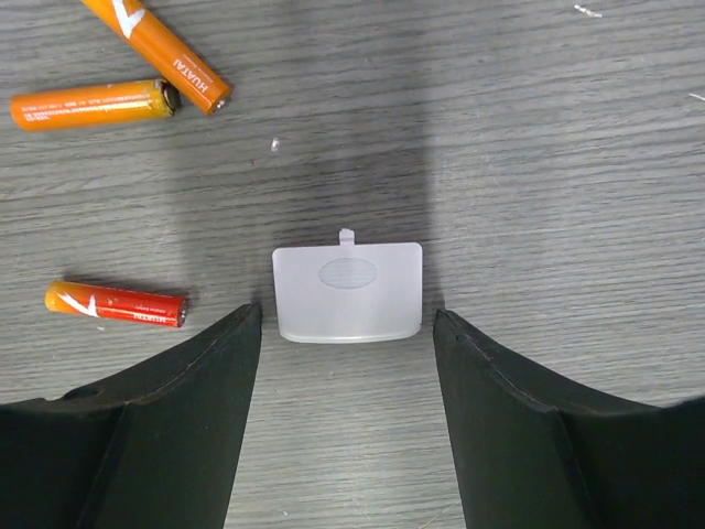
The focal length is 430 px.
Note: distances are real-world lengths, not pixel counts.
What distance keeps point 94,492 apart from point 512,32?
13.9 cm

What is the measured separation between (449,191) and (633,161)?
0.191 feet

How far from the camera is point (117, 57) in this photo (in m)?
0.120

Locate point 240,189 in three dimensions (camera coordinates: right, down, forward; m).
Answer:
(-0.035, -0.023, 0.135)

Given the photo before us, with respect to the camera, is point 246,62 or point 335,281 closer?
point 246,62

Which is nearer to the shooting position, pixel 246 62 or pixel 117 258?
pixel 246 62

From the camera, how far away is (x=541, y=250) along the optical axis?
0.474 ft

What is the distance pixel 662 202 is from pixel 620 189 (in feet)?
0.051

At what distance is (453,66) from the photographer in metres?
0.123

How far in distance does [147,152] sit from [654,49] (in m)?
0.152

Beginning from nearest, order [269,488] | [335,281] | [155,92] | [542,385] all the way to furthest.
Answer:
[542,385] < [155,92] < [335,281] < [269,488]

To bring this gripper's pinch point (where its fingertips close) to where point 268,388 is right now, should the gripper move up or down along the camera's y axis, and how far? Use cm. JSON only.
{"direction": "down", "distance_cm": 2.9}

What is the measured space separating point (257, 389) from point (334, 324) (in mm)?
43

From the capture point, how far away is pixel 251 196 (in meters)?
0.136

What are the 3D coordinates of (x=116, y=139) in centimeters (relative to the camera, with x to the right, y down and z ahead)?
(-7.1, -3.7, 12.8)

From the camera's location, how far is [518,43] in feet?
0.397

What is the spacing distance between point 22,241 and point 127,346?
4.8cm

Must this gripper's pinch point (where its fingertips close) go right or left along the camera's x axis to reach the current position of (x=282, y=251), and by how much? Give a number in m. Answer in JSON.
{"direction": "left", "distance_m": 0.020}

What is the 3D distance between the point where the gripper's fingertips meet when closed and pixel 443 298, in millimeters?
34

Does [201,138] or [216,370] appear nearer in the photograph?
[216,370]

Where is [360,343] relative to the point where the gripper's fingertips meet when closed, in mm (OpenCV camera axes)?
(5, 10, 6)

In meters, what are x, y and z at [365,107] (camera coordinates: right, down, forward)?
(0.003, -0.046, 0.127)

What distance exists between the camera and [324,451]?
0.575 feet

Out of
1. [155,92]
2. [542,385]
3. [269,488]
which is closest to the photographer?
[542,385]

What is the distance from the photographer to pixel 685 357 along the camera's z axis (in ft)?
0.530

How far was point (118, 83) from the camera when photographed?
4.82 inches

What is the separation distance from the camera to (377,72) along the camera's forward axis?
0.404ft
